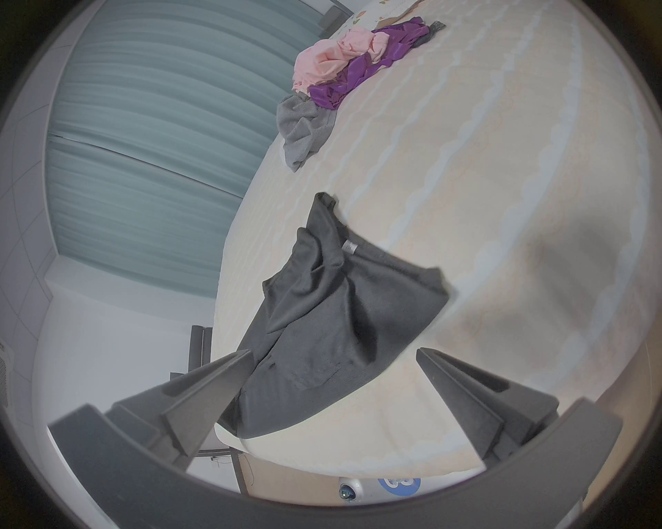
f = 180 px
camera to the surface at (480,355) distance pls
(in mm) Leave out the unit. 79
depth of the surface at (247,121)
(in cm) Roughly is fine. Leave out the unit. 107
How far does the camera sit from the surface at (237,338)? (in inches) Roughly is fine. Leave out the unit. 17
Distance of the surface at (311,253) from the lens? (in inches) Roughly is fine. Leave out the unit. 8
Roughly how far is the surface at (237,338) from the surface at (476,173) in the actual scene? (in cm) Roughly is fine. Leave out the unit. 57
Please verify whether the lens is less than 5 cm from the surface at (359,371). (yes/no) No.
